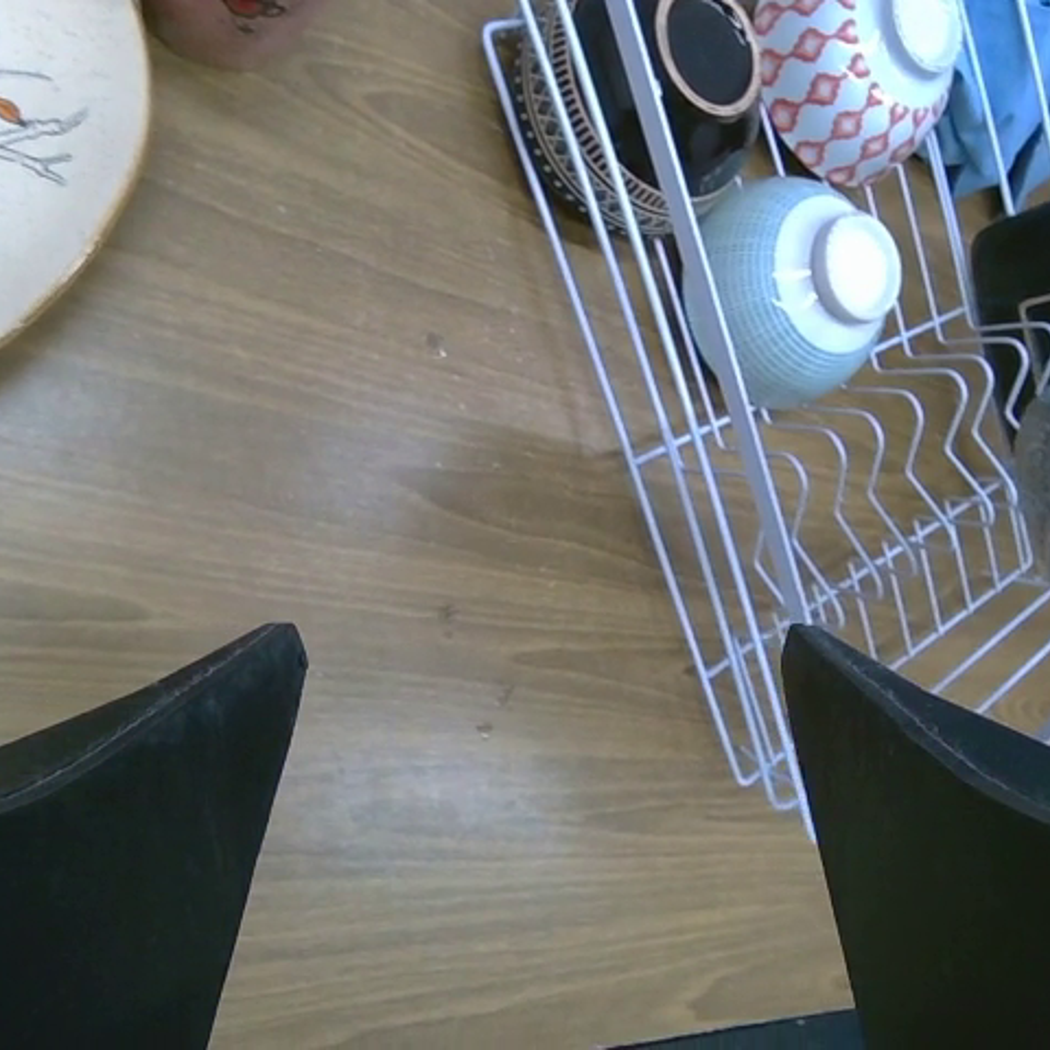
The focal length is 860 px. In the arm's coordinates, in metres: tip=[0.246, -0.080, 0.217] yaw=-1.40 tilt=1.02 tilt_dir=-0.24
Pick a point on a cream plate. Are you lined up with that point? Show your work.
Cream plate: at (9, 103)
Spot straight below the gripper: (262, 595)
Offset right in the picture ≈ -0.081 m
Offset up in the picture ≈ 0.148 m
Picture right, in the arm's axes = (cos(yaw), sin(yaw)) = (cos(-1.40), sin(-1.40)) = (0.170, -0.985)
Picture up, in the arm's axes = (-sin(yaw), cos(yaw)) = (0.985, 0.170)
Move = offset right · picture right + offset up · picture up = -0.081 · (0.170, -0.985) + 0.148 · (0.985, 0.170) = (0.132, 0.105) m
New position = tip + move = (0.246, -0.080) + (0.132, 0.105) = (0.378, 0.025) m
Distance to move = √(0.132² + 0.105²) = 0.169 m
Lined up (within 0.02 m)? 0.169 ≥ 0.02, so no
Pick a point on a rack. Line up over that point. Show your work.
Rack: at (856, 512)
Spot straight below the gripper: (262, 595)
Offset right in the picture ≈ 0.330 m
Offset up in the picture ≈ 0.038 m
Picture right, in the arm's axes = (cos(yaw), sin(yaw)) = (cos(-1.40), sin(-1.40)) = (0.170, -0.985)
Picture up, in the arm's axes = (-sin(yaw), cos(yaw)) = (0.985, 0.170)
Move = offset right · picture right + offset up · picture up = 0.330 · (0.170, -0.985) + 0.038 · (0.985, 0.170) = (0.094, -0.319) m
New position = tip + move = (0.246, -0.080) + (0.094, -0.319) = (0.340, -0.399) m
Distance to move = √(0.094² + (-0.319)²) = 0.333 m
Already lined up (within 0.02 m)? 0.333 ≥ 0.02, so no
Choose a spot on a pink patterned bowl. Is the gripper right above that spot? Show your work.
Pink patterned bowl: at (856, 71)
Spot straight below the gripper: (262, 595)
Offset right in the picture ≈ 0.250 m
Offset up in the picture ≈ 0.242 m
Picture right, in the arm's axes = (cos(yaw), sin(yaw)) = (cos(-1.40), sin(-1.40)) = (0.170, -0.985)
Picture up, in the arm's axes = (-sin(yaw), cos(yaw)) = (0.985, 0.170)
Move = offset right · picture right + offset up · picture up = 0.250 · (0.170, -0.985) + 0.242 · (0.985, 0.170) = (0.281, -0.205) m
New position = tip + move = (0.246, -0.080) + (0.281, -0.205) = (0.527, -0.285) m
Distance to move = √(0.281² + (-0.205)²) = 0.348 m
Lined up (within 0.02 m)? 0.348 ≥ 0.02, so no
